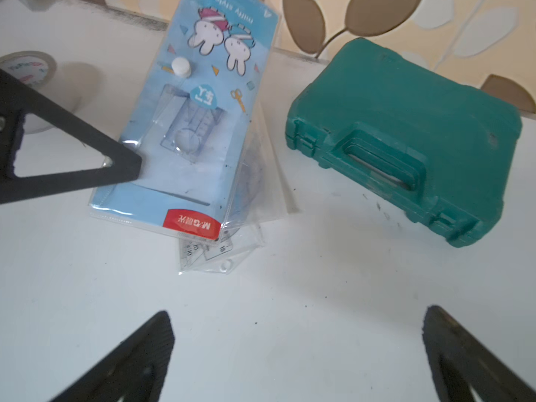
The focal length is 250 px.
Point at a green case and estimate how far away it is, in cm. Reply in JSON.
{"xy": [412, 133], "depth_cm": 27.8}
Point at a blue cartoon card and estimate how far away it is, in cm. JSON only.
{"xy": [187, 127], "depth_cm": 19.3}
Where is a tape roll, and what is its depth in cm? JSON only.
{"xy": [31, 66], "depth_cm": 35.7}
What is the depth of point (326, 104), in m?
0.29
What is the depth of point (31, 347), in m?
0.21
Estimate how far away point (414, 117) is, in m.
0.29
